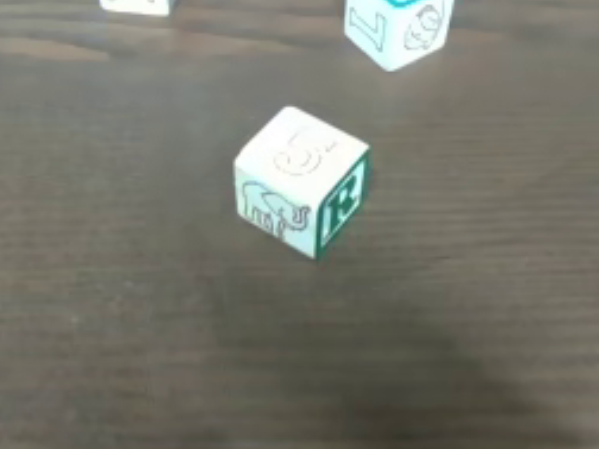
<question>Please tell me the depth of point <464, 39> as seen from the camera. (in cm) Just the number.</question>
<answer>30.9</answer>
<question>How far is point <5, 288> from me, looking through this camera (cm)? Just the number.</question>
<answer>23.6</answer>
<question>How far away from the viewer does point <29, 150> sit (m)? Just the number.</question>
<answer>0.268</answer>
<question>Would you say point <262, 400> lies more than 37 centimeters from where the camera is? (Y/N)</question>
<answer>N</answer>
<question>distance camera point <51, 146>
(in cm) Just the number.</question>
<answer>27.0</answer>
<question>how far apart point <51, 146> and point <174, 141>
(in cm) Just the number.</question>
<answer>4.3</answer>
